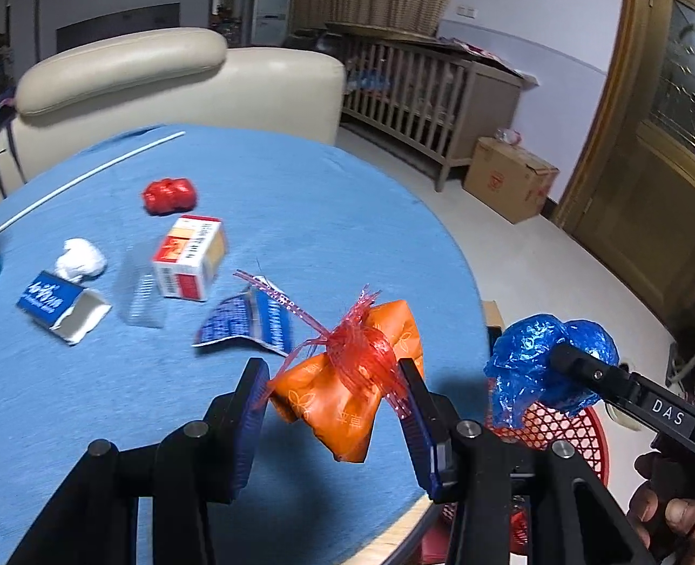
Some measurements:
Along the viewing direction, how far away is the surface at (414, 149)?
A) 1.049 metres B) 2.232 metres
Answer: B
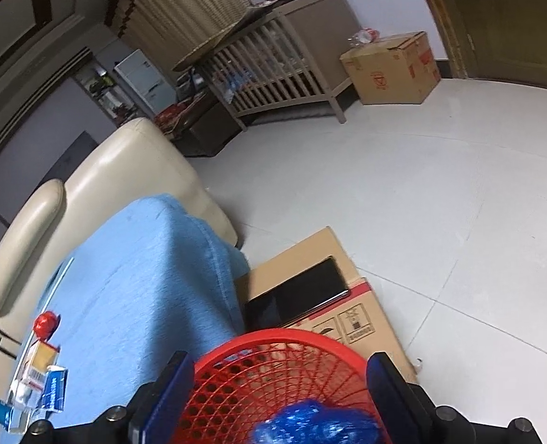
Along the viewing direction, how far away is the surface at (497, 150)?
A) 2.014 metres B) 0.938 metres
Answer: B
